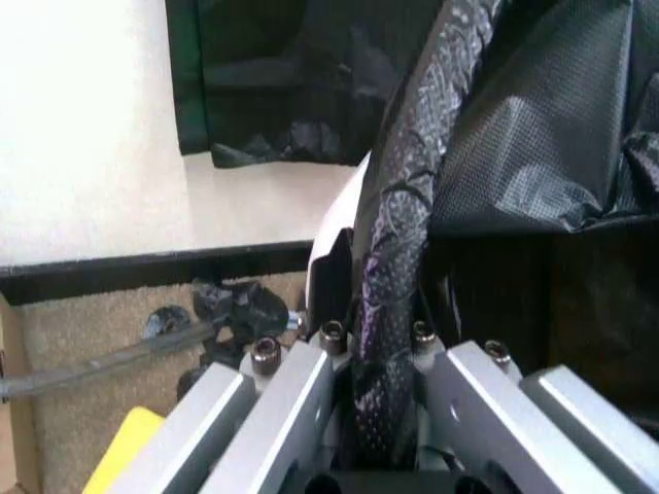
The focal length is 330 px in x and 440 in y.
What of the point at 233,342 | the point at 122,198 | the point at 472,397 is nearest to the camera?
the point at 472,397

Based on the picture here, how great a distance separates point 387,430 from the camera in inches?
3.32

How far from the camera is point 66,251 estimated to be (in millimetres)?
414

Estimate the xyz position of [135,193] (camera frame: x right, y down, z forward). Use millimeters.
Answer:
(-232, -52, 399)

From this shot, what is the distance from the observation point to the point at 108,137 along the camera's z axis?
34.9cm

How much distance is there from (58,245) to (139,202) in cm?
10.7

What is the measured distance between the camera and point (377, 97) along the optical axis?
1.192ft

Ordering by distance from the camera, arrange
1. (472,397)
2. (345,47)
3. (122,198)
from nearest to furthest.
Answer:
(472,397), (345,47), (122,198)

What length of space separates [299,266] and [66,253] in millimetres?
320

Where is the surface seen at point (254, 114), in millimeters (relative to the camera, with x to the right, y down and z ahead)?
(-75, -105, 343)

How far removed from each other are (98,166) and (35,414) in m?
0.22

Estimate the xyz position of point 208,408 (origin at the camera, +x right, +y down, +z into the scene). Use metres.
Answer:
(-0.026, 0.025, 0.072)

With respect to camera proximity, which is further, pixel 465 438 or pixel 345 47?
pixel 345 47

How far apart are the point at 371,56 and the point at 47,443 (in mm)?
468

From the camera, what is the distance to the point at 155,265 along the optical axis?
1.533 feet

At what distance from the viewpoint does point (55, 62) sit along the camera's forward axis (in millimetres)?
292

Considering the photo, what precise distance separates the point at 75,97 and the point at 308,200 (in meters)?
0.28

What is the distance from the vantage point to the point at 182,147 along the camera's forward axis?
1.108 feet

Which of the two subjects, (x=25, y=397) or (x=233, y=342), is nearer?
(x=25, y=397)

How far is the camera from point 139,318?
46.2 centimetres

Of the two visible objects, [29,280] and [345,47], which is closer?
[345,47]

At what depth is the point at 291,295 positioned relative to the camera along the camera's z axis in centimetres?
55.0

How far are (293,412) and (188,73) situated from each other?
0.30 metres
